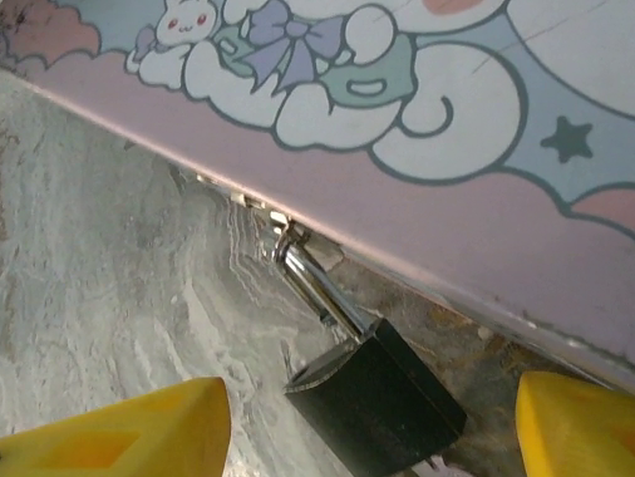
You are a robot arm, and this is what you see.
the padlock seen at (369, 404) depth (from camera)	94 millimeters
